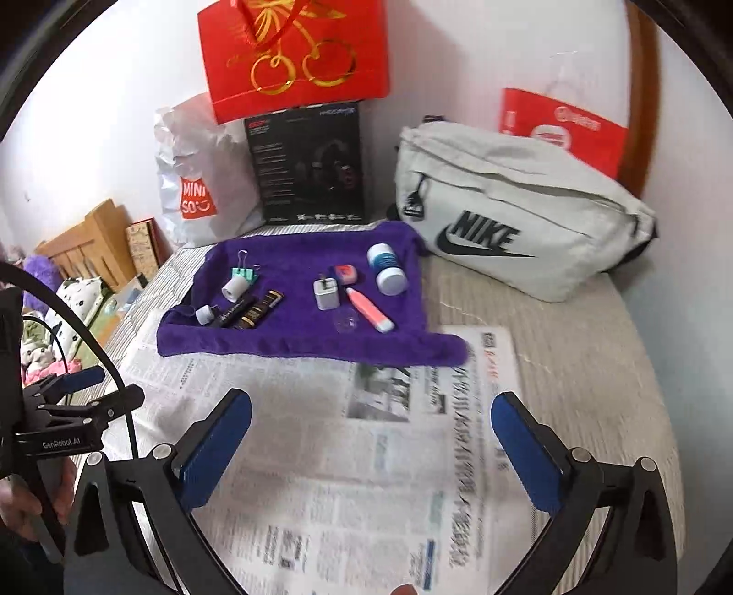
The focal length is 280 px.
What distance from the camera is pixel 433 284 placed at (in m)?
0.39

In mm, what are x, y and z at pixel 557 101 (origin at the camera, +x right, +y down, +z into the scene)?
(292, -332, 278)

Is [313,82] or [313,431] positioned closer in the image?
[313,431]

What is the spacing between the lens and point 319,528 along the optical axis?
0.18 m

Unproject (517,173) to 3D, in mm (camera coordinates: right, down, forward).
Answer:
(193, -183, 307)

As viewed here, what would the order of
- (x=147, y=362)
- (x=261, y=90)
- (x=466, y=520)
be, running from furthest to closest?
1. (x=261, y=90)
2. (x=147, y=362)
3. (x=466, y=520)

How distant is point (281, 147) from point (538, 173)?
0.41 metres

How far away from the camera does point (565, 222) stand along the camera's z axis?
0.921 feet

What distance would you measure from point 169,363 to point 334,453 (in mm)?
263

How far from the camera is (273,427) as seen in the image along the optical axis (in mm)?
252

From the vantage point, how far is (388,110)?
42.7 cm

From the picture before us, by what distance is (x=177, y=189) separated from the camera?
41.6 centimetres

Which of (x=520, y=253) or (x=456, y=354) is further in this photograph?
(x=520, y=253)

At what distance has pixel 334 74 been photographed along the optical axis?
0.31 m

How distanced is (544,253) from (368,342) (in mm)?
251

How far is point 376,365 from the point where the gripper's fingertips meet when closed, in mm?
174

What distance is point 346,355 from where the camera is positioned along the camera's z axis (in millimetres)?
300

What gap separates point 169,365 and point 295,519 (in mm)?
265

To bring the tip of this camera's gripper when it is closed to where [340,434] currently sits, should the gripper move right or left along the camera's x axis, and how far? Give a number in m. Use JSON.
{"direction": "left", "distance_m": 0.032}

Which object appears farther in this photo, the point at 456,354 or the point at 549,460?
the point at 456,354

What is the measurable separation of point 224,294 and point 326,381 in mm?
213

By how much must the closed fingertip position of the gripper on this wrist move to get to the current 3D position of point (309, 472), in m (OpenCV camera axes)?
(-0.058, 0.108, 0.089)

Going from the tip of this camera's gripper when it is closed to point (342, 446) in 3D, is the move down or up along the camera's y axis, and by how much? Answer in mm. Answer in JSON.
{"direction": "down", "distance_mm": 88}

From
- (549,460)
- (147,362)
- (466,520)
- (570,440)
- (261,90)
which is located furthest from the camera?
(261,90)

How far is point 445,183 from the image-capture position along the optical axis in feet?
1.17

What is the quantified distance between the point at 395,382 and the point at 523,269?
0.23 meters

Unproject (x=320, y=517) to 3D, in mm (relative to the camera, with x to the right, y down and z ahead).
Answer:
(-44, 173, 188)
